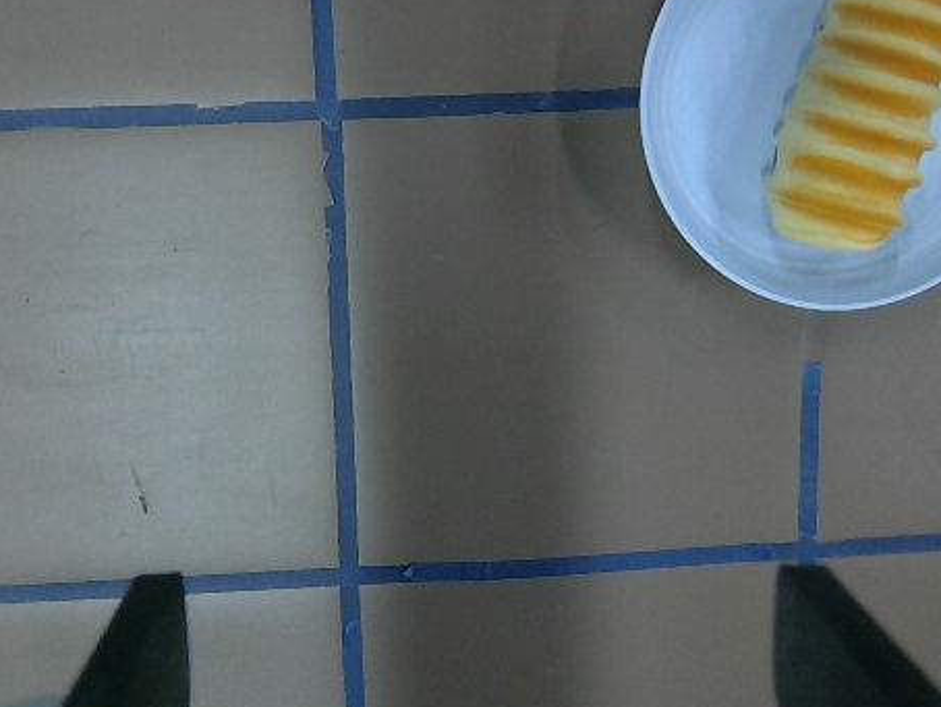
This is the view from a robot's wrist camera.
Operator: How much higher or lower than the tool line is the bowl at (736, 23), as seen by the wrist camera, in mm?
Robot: Target offset 129 mm up.
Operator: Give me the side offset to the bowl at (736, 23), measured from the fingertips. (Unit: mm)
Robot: Maybe 148 mm to the right.
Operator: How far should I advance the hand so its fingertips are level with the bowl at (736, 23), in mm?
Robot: Approx. 322 mm.
